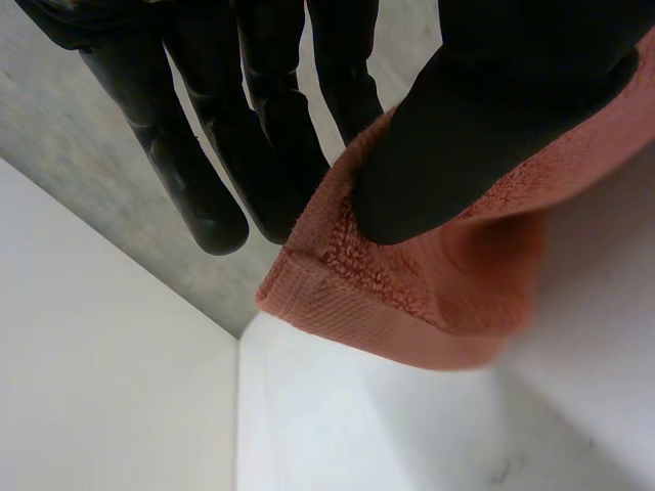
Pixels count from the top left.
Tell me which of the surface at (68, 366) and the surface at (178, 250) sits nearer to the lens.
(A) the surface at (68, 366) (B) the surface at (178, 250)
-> (A)
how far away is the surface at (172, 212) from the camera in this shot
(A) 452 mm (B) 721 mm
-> (B)
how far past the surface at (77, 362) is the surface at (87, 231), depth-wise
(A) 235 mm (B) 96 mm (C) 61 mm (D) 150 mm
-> (A)
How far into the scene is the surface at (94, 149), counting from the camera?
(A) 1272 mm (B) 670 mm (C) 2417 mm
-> (B)
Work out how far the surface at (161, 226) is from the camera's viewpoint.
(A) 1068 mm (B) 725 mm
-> (B)
